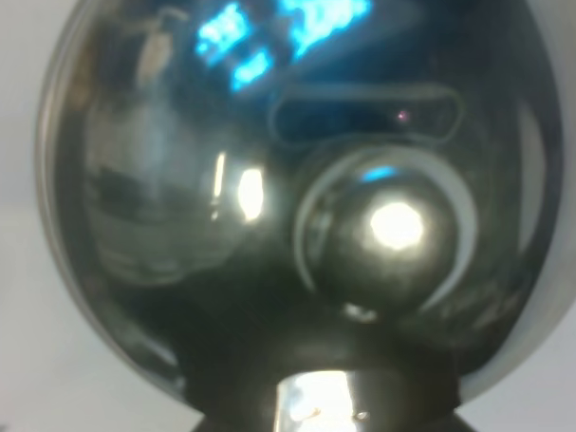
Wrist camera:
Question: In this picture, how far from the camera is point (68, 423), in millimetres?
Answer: About 289 millimetres

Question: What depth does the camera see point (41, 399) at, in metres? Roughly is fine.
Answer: About 0.27 metres

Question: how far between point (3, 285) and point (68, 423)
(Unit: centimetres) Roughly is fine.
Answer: About 9 centimetres

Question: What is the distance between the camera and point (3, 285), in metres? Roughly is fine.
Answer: About 0.23 metres

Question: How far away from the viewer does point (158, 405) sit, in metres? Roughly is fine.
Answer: About 0.33 metres

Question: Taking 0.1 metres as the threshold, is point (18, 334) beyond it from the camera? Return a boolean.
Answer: True

